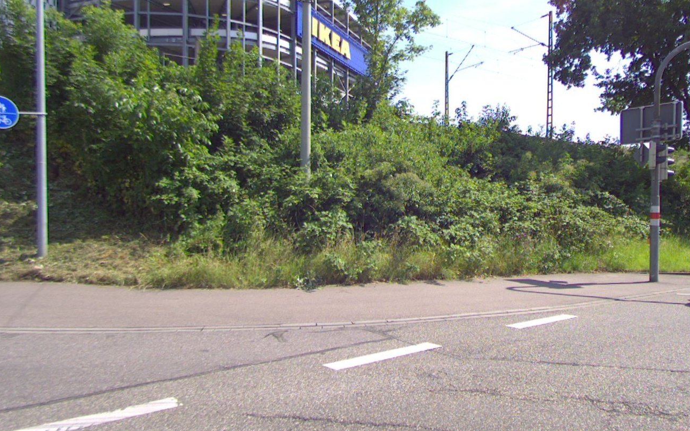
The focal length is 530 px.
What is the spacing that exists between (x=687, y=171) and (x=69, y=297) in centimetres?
3514

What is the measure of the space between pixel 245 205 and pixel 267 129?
17.7 feet

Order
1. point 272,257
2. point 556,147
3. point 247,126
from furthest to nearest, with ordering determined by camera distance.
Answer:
1. point 556,147
2. point 247,126
3. point 272,257

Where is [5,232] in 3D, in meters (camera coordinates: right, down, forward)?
(-7.44, 0.34, 12.42)

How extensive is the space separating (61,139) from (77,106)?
1149mm

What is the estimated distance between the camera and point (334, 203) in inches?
479

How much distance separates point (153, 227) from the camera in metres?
12.9

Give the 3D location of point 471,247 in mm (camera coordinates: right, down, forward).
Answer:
(3153, 753, 12918)

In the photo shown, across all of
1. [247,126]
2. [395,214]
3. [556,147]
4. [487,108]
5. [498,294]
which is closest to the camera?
[498,294]

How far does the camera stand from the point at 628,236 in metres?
17.0

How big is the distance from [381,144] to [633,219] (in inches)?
321

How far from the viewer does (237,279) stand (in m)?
10.5

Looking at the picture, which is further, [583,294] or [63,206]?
[63,206]

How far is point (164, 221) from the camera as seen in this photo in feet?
42.0

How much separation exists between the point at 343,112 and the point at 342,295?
1067 centimetres

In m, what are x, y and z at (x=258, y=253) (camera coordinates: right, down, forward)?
(-1.75, 0.77, 11.16)

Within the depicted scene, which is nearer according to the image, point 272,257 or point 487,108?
point 272,257

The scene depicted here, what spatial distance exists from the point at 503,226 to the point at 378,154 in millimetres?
4113

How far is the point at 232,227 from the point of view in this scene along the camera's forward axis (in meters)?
11.7

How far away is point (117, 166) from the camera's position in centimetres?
1388

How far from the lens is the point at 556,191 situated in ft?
54.2

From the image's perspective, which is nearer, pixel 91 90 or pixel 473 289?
pixel 473 289

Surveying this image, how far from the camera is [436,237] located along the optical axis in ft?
39.6
